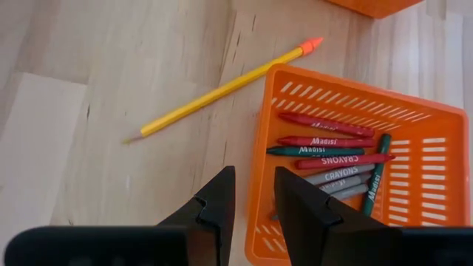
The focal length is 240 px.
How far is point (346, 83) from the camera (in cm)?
15.3
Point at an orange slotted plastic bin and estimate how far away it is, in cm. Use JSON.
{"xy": [423, 198], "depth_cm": 18.5}
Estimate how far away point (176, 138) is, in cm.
17.9
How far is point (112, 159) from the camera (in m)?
0.167
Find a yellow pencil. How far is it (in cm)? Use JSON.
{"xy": [306, 48], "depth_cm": 20.5}
